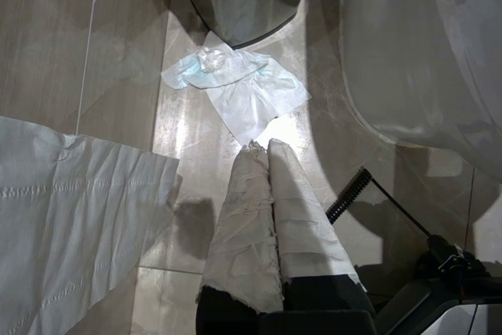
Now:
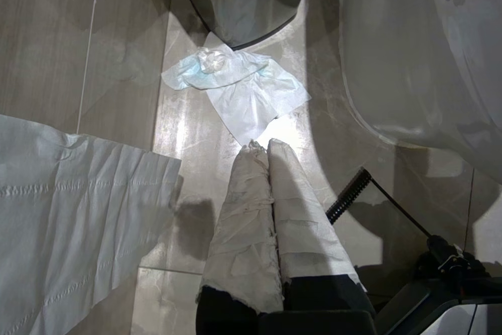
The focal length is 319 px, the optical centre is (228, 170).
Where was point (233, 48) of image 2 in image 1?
[233, 48]
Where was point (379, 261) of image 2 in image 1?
[379, 261]
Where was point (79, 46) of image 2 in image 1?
[78, 46]
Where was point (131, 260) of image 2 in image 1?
[128, 261]
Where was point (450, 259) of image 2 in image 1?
[450, 259]
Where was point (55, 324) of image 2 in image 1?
[53, 326]
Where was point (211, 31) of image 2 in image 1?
[211, 30]
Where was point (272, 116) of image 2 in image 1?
[272, 115]
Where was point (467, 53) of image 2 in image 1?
[468, 52]
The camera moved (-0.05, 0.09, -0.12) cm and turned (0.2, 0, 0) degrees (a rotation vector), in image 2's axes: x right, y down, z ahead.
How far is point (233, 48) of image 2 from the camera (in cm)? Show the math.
Same point in image 1: (233, 48)
Lens distortion: small
Without the rotation = (233, 48) rotated by (-0.2, 0, 0) degrees = (233, 49)
Parallax in y = 49 - 48 = 1 px, too small to triangulate
Depth ≈ 60.2 cm
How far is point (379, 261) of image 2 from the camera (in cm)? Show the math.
Same point in image 1: (379, 261)
Lens distortion: small
Without the rotation = (379, 261) rotated by (-0.2, 0, 0) degrees = (379, 262)
Parallax in y = 262 - 261 = 1 px, too small to triangulate
Depth ≈ 58.8 cm
